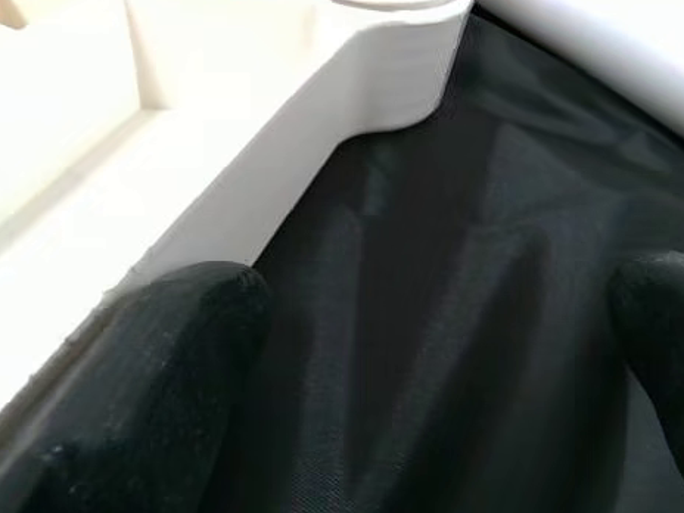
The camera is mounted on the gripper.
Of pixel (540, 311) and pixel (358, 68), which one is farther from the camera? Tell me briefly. Pixel (358, 68) is more distant.
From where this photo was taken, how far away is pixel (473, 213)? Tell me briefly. Estimated at 13.9 cm.
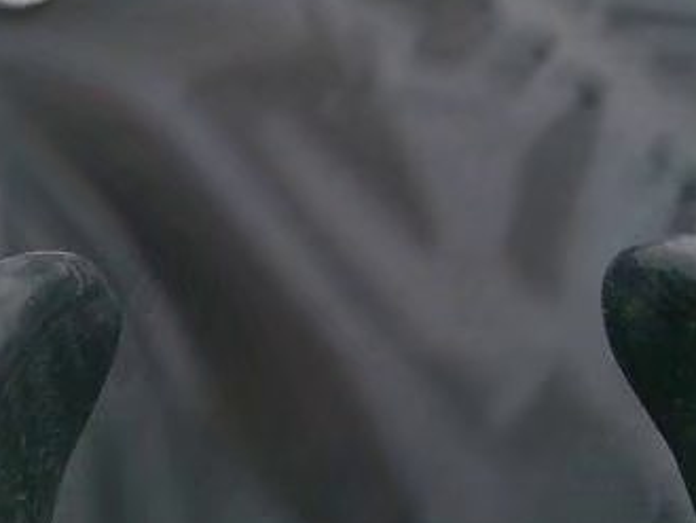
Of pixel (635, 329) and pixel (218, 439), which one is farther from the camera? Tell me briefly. Pixel (218, 439) is more distant.
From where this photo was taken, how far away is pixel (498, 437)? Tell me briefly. Estimated at 15.2 cm.
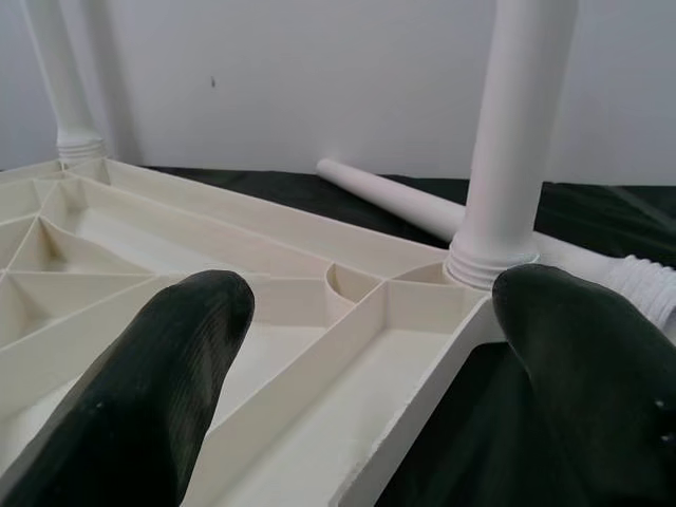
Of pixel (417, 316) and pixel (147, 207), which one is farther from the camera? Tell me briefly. Pixel (147, 207) is more distant.
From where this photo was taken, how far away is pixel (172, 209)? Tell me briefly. Estimated at 37.3 cm.
